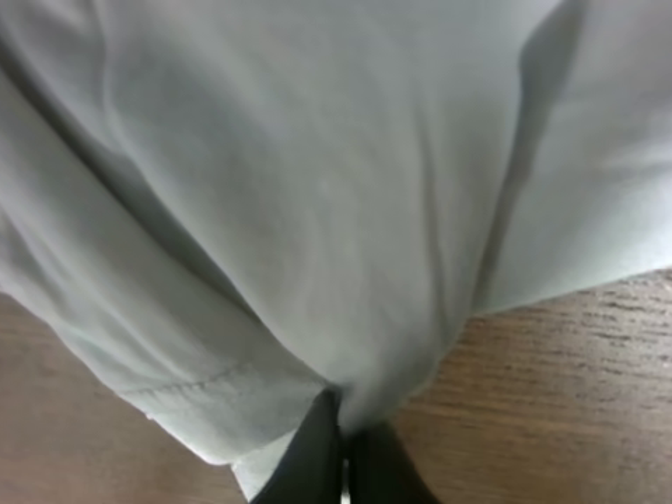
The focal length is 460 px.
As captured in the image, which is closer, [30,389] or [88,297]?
[88,297]

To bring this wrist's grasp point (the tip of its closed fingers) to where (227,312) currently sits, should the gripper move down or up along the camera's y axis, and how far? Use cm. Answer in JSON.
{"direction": "up", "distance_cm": 2.1}

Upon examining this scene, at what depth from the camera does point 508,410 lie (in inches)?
3.69

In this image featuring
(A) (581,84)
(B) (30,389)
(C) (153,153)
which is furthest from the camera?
(B) (30,389)

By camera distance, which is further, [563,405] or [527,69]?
[563,405]

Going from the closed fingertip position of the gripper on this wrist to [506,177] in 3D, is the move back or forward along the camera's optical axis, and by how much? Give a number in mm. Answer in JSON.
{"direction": "back", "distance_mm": 24}

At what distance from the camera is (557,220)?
71mm

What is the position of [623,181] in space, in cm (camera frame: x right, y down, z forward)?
(4.3, -1.0, 6.6)

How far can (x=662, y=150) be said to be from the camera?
63 millimetres

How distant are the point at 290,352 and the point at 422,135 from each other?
0.171ft

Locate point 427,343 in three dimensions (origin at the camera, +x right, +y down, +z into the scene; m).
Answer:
(0.018, 0.018, 0.087)

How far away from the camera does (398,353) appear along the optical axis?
88 millimetres

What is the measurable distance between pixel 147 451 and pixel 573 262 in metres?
0.129

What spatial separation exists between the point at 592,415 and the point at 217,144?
3.49 inches

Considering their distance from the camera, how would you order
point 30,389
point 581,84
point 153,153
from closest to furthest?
point 581,84, point 153,153, point 30,389

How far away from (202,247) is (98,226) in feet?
0.075

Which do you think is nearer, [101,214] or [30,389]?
[101,214]

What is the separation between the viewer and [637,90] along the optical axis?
0.060 m

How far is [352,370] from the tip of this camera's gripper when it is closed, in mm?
11

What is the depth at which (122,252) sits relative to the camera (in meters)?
0.095

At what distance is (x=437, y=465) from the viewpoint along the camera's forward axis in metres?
0.108

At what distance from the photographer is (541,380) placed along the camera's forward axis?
0.287 feet

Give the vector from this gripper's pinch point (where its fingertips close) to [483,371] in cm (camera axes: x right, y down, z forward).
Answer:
(2.8, -1.1, -0.5)

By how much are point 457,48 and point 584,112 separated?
0.020 meters

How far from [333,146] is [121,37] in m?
0.040

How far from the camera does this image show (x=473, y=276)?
7.8 centimetres

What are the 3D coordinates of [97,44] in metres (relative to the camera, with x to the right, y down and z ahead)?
(-0.041, -0.036, 0.078)
